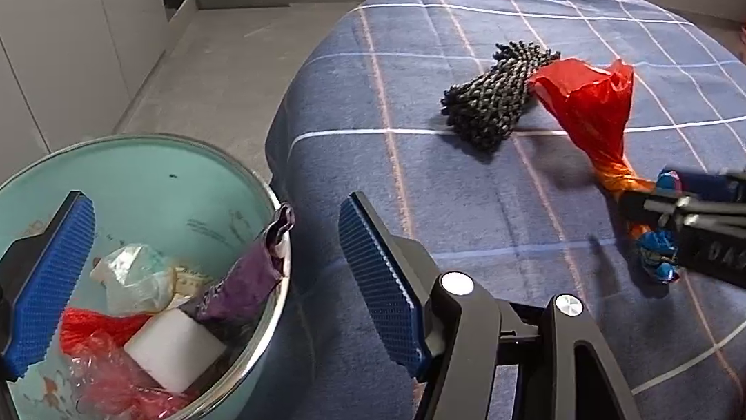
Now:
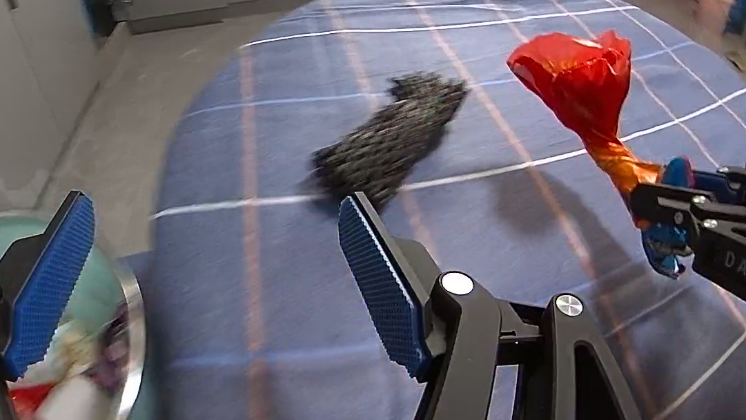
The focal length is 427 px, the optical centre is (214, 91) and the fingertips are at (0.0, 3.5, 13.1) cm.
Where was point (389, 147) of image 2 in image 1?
[508, 92]
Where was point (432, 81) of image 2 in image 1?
[534, 48]
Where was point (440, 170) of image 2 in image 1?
[542, 124]
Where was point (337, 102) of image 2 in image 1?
[449, 61]
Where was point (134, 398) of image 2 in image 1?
[282, 305]
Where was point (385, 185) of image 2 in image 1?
[505, 122]
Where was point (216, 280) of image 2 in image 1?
[367, 191]
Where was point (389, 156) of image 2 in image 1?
[508, 99]
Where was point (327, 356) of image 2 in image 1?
[472, 257]
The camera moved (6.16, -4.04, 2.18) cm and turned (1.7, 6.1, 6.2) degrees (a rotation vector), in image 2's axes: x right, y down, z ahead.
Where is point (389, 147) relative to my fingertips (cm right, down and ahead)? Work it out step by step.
Same point in image 1: (508, 92)
Lens distortion: too large to triangulate
Depth by eye ~ 20.9 cm
Right of the camera ~ 9.2 cm
Down from the camera ~ 2.9 cm
Offset = (right, down, depth) - fingertips = (9.2, 2.9, 20.9) - (0.0, 3.5, 13.1) = (9.2, -0.6, 7.8) cm
Would the fingertips close on that exact spot? no
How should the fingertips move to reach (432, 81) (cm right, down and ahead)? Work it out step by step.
Same point in image 1: (534, 48)
Lens distortion: too large to triangulate
Depth by eye ~ 25.1 cm
Right of the camera ~ 14.1 cm
Down from the camera ~ -0.7 cm
Offset = (right, down, depth) - fingertips = (14.1, -0.7, 25.1) - (0.0, 3.5, 13.1) = (14.1, -4.2, 12.0) cm
Would the fingertips close on that exact spot? no
